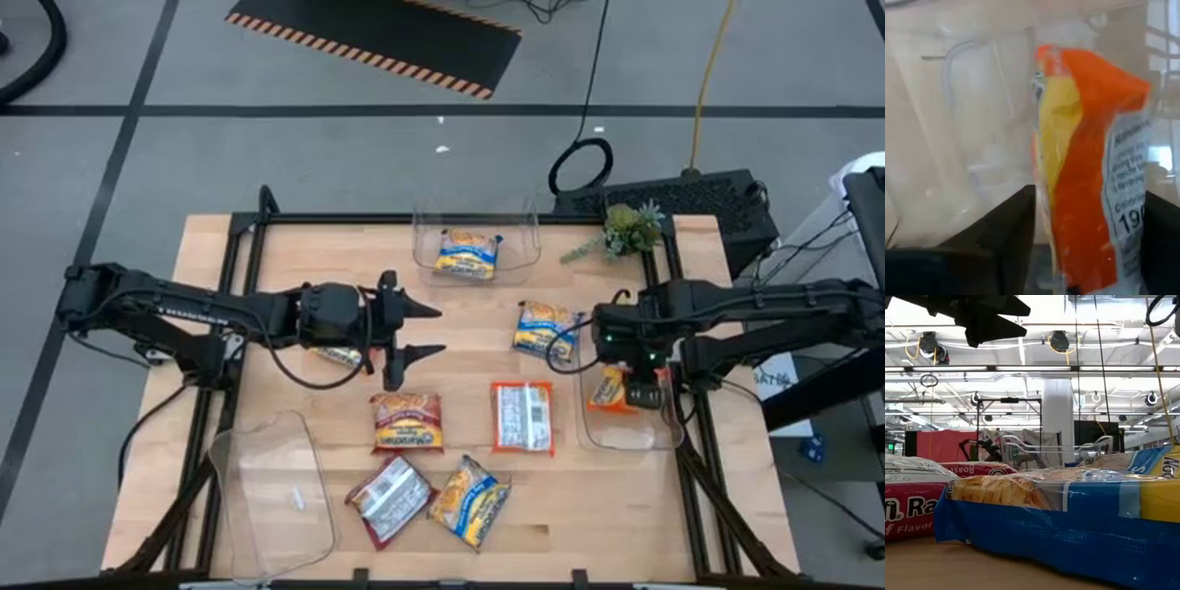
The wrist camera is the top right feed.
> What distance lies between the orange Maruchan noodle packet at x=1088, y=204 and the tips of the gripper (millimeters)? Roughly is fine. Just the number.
37
